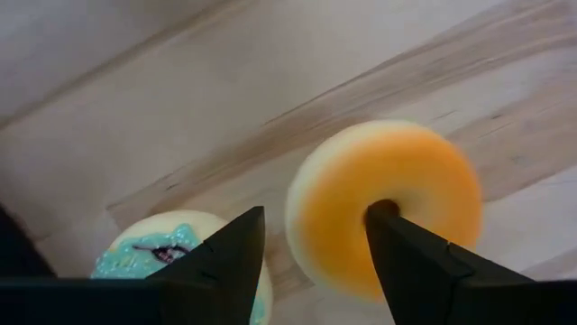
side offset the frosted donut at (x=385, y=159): 24mm to the right.
